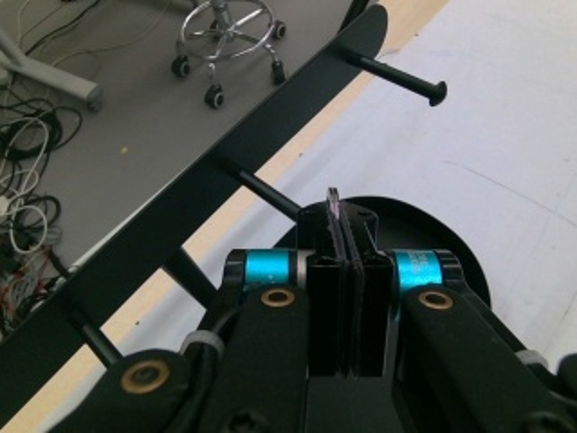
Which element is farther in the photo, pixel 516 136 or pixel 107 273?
pixel 516 136

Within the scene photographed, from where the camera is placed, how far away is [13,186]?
1259 mm

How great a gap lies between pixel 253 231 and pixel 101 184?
1.05m

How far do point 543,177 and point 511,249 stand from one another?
78 millimetres

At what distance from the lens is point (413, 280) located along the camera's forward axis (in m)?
0.08

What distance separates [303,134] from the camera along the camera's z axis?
1.240 feet

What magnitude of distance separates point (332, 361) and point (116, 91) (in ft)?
5.15

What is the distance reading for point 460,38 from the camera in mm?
417

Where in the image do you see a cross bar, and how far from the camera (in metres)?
[184,211], 0.128 metres

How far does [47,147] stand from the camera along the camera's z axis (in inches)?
51.91

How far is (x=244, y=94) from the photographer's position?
1.34m

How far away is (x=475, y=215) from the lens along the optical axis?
1.028 feet

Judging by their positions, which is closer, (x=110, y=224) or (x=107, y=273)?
(x=107, y=273)

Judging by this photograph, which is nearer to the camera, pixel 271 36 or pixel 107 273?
pixel 107 273

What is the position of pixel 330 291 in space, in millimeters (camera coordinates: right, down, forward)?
(9, 15, 81)

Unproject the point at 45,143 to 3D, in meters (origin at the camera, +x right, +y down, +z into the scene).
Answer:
(-0.822, -0.248, 1.326)

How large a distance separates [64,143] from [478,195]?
1.38 m

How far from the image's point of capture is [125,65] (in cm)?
150.1
